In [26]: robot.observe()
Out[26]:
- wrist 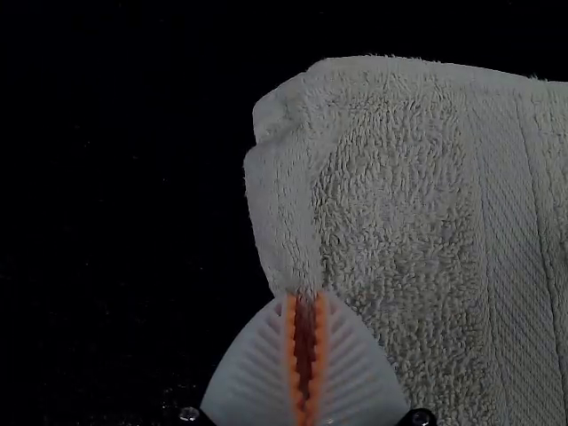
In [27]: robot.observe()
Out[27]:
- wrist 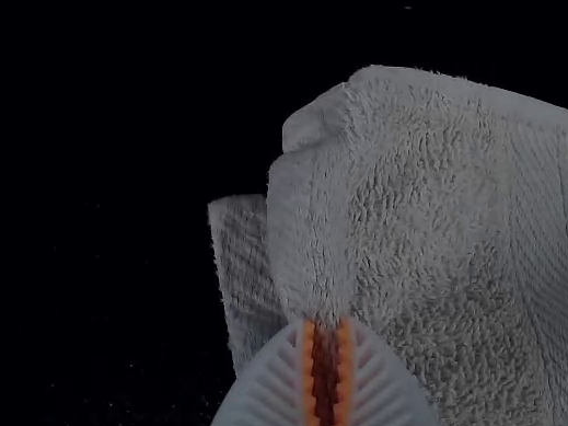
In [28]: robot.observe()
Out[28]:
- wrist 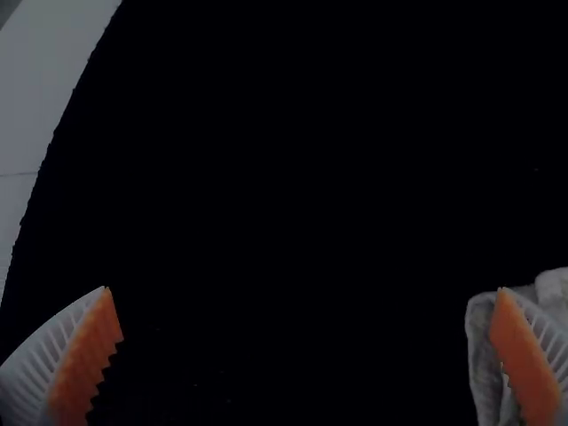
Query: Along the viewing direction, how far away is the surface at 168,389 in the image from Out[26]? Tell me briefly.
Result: It's about 11.0 centimeters away.
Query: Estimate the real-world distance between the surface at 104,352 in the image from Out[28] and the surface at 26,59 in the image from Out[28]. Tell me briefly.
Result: Approximately 40.8 centimeters.
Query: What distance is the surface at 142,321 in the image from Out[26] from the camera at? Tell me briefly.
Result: It's roughly 11.6 centimeters from the lens.
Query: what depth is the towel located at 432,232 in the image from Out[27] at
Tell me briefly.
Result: About 15.1 centimeters from the camera.
